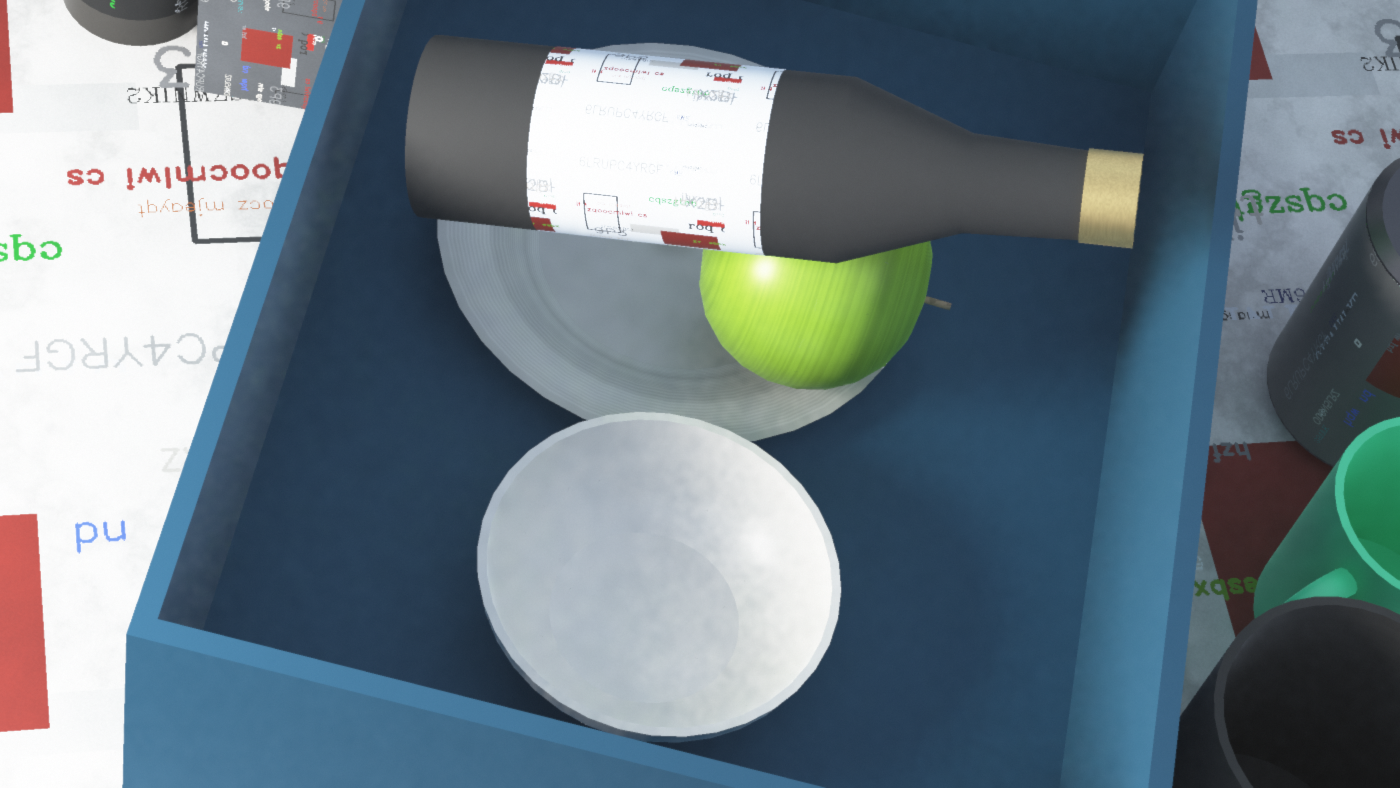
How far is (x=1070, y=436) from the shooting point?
105.7 cm

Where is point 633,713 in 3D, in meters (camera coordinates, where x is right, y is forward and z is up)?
(-0.022, 0.959, -0.104)

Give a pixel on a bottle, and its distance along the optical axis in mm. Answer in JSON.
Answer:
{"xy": [731, 157], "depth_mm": 922}

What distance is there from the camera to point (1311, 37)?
1184mm

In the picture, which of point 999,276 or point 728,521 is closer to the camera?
point 728,521

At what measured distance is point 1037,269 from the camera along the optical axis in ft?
3.59

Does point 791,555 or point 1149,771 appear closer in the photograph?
point 1149,771

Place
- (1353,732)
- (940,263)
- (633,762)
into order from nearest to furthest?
1. (633,762)
2. (1353,732)
3. (940,263)

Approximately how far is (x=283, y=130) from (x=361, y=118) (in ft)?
0.13

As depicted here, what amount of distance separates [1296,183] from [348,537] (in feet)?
1.32

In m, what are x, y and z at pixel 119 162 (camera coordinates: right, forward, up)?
(-0.207, 1.052, 0.082)

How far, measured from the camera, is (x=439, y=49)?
0.95m

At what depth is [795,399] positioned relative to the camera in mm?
1028

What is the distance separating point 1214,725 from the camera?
88.0 centimetres

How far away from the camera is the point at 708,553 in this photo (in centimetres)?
99.9

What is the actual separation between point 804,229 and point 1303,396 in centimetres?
23.1

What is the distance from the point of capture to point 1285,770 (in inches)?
39.29

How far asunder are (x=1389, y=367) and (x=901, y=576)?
7.19 inches
